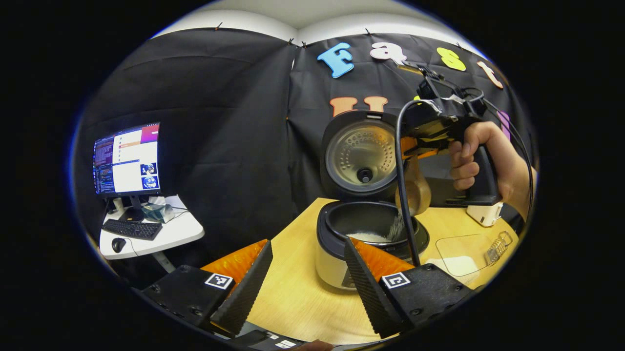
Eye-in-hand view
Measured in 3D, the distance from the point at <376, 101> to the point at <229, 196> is 96.2 centimeters.
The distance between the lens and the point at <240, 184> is 78.0 centimeters.
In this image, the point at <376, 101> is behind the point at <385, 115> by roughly 39.6 centimeters.
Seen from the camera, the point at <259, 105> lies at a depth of 76.0 centimeters.
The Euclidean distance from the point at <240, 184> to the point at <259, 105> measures 52.2 centimeters.
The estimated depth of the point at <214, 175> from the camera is 68.0 centimeters.
